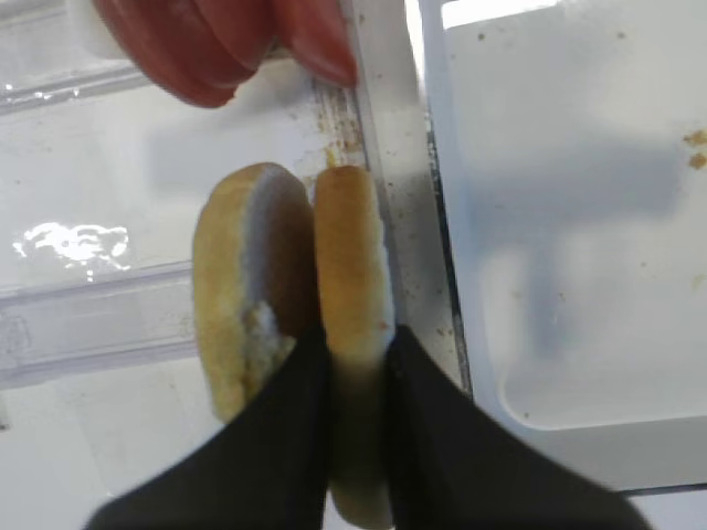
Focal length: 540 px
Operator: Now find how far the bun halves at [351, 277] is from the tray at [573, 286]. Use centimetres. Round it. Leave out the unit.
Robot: 11
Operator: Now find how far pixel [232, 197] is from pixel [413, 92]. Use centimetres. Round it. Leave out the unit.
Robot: 8
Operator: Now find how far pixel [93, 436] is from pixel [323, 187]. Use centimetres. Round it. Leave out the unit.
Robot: 17
